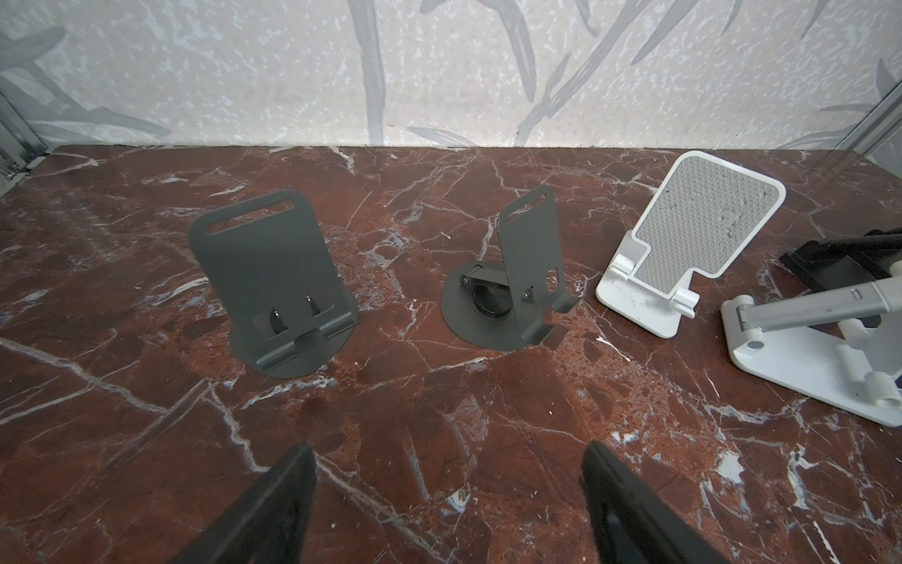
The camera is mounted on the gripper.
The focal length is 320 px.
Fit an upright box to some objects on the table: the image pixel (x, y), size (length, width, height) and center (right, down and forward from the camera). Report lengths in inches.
1. dark gray phone stand: [267, 259]; [3.0, 2.1, 3.8]; [-3.9, 0.5, 7.2] in
2. dark gray phone stand: [491, 305]; [3.6, 2.8, 3.6]; [1.6, -0.3, 8.7] in

